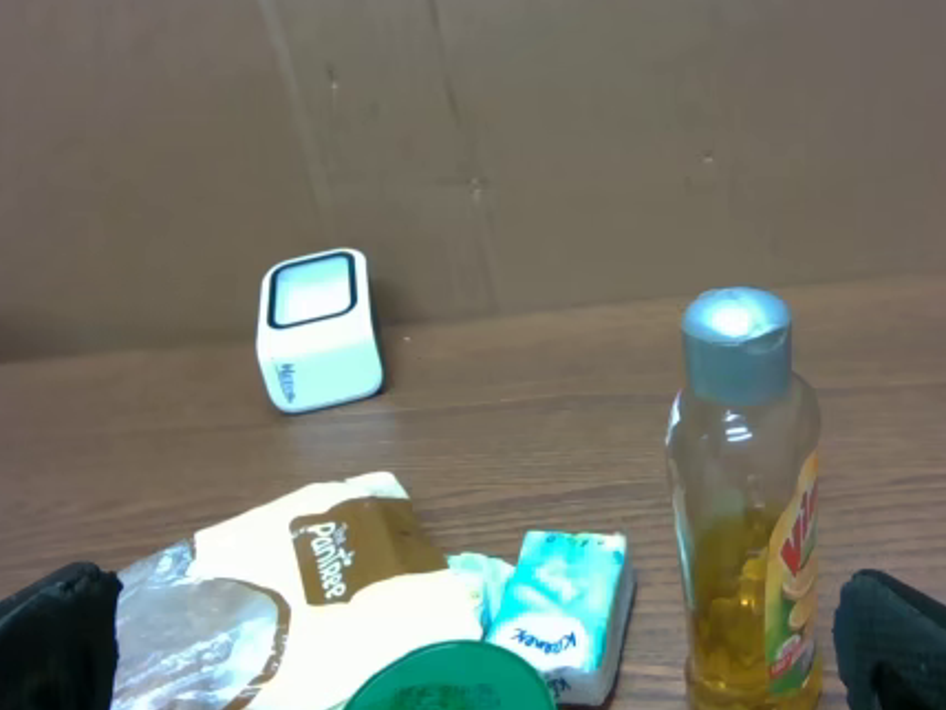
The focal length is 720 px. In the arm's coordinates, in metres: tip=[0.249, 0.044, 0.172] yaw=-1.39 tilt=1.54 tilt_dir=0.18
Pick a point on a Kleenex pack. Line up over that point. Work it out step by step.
Kleenex pack: pixel (561, 618)
Spot straight below the gripper: below the image
Offset right in the image ~ -0.003 m
Offset up in the image ~ 0.140 m
Image right, in the arm's axes = (cos(yaw), sin(yaw)) = (cos(-1.39), sin(-1.39)) = (0.180, -0.984)
Image up, in the arm's axes = (-sin(yaw), cos(yaw)) = (0.984, 0.180)
Move = offset right * image right + offset up * image up = -0.003 * (0.180, -0.984) + 0.140 * (0.984, 0.180) = (0.137, 0.028) m
Target = tip + move = (0.249, 0.044) + (0.137, 0.028) = (0.386, 0.072) m
Length of the move = sqrt(0.137**2 + 0.028**2) = 0.140 m
Lined up before the move (within 0.02 m)? 0.140 >= 0.02, so no
